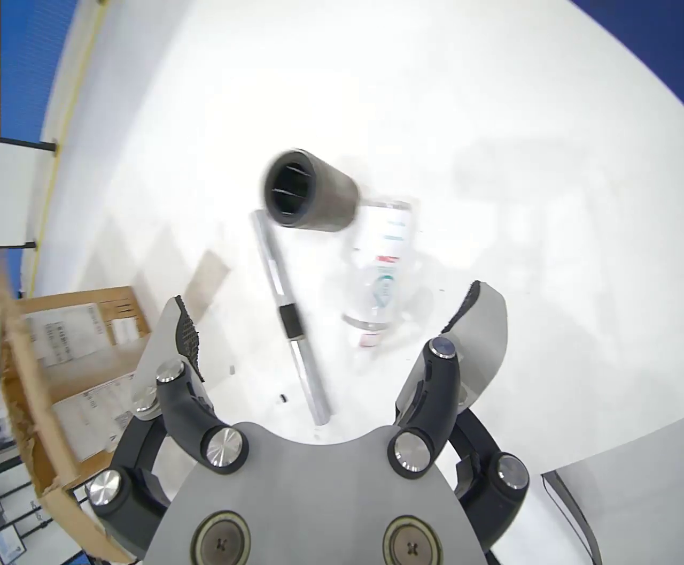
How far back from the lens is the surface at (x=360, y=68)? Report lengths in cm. 20.5 cm.
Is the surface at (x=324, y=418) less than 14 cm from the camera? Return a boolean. False
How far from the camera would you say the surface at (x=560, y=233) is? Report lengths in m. 0.154 m.
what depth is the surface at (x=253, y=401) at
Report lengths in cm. 31.5 cm.
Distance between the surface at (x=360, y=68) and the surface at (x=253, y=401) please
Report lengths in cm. 36.3 cm.
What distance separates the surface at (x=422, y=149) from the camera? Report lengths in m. 0.190 m.
